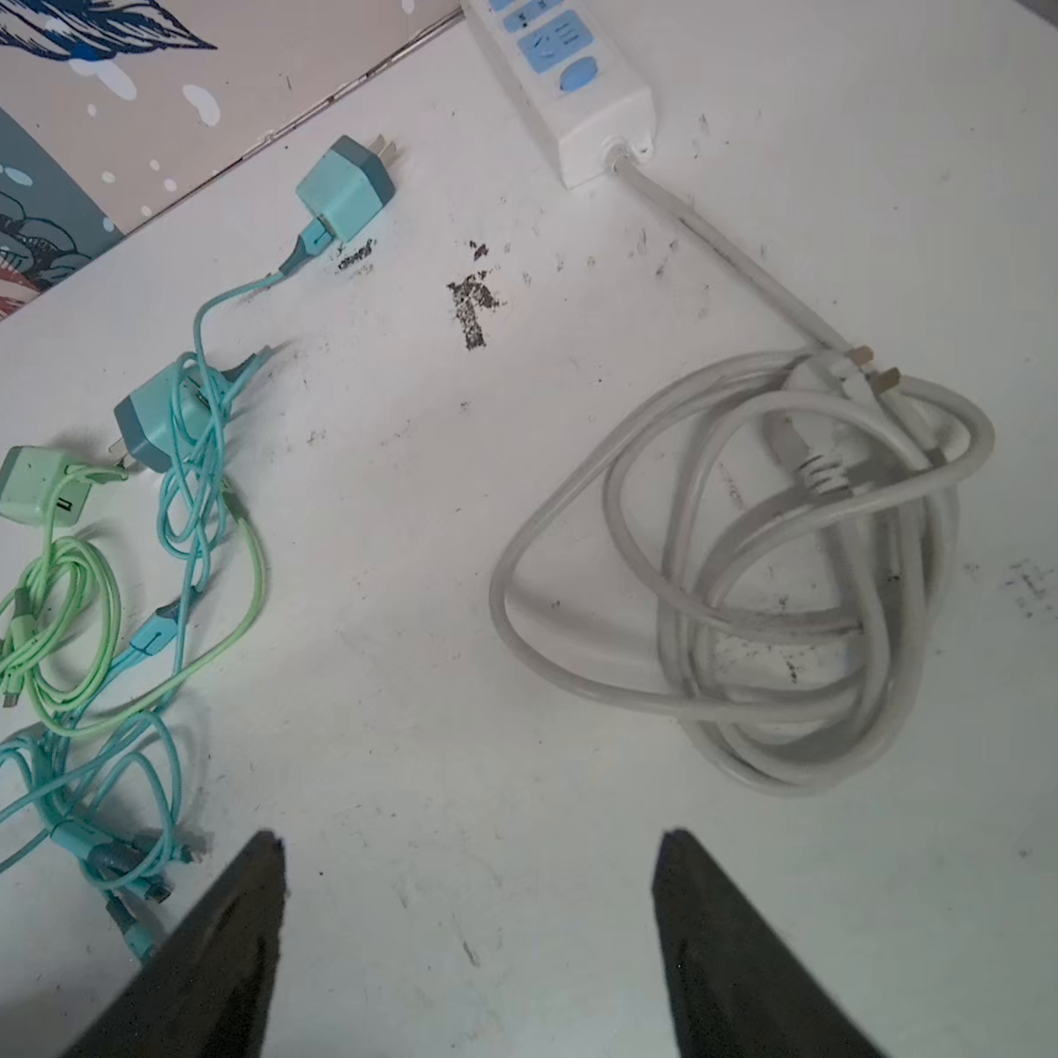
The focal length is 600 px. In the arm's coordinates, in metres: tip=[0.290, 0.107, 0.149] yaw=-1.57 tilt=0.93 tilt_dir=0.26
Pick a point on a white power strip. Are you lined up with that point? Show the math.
White power strip: pixel (577, 90)
Going straight down, the gripper lands at: (591, 825)
Offset right in the picture ≈ 0.026 m, ignoring height (the point only appears left of the landing spot because of the viewpoint)
Offset up in the picture ≈ 0.319 m
Picture right, in the arm's axes = (cos(yaw), sin(yaw)) = (cos(-1.57), sin(-1.57)) = (0.001, -1.000)
Picture up, in the arm's axes = (-sin(yaw), cos(yaw)) = (1.000, 0.001)
Move = offset right × picture right + offset up × picture up = 0.026 × (0.001, -1.000) + 0.319 × (1.000, 0.001) = (0.319, -0.026) m
Target = tip + move = (0.290, 0.107) + (0.319, -0.026) = (0.609, 0.081) m
Length of the move = √(0.319² + (-0.026)²) = 0.320 m
Lined up (within 0.02 m)? 0.320 ≥ 0.02, so no
